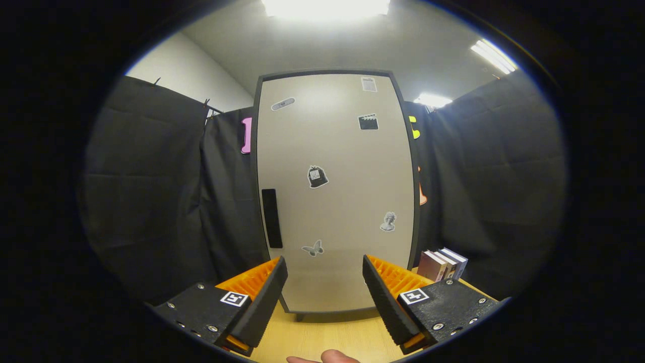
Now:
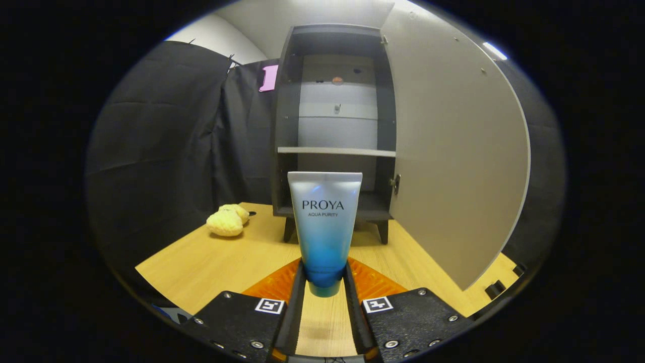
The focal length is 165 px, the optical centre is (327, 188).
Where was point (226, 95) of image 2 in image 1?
[205, 157]
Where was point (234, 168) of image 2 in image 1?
[230, 244]
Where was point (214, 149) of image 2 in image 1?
[205, 224]
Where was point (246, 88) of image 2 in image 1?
[226, 149]
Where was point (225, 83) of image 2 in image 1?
[203, 141]
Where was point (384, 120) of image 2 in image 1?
hidden
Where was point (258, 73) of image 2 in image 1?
[238, 127]
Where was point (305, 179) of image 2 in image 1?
moved
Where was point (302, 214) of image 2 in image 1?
moved
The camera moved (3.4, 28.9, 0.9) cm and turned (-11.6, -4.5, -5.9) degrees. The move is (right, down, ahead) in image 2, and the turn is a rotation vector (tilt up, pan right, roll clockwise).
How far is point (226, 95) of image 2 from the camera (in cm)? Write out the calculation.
Match in image 1: (205, 157)
Lens distortion: too large to triangulate
Depth by eye ≈ 83.5 cm
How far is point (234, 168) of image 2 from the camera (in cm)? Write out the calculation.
Match in image 1: (230, 244)
Lens distortion: too large to triangulate
Depth by eye ≈ 89.4 cm
